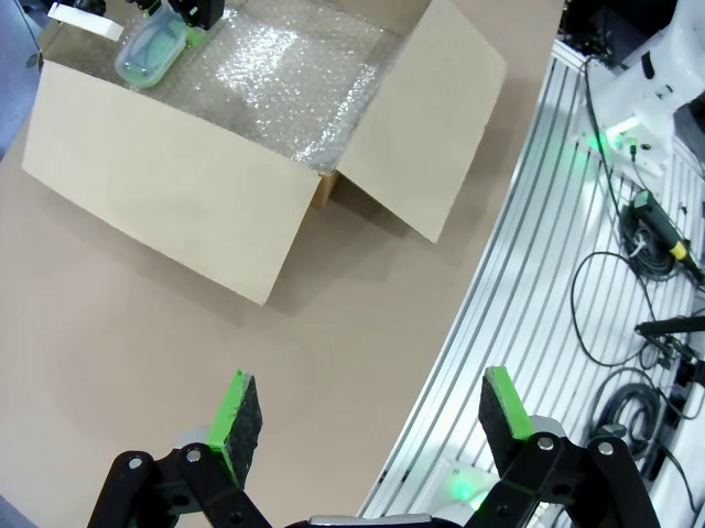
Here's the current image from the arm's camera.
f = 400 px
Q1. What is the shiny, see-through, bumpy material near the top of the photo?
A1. It looks like a sheet of bubble wrap.

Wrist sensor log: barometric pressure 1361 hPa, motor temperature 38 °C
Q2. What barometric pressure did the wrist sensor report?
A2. 1361 hPa

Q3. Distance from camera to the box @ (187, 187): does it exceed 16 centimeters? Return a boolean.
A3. True

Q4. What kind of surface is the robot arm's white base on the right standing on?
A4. A grooved, silvery metal surface

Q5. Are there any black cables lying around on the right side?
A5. Yes, several black cables are looped and coiled there.

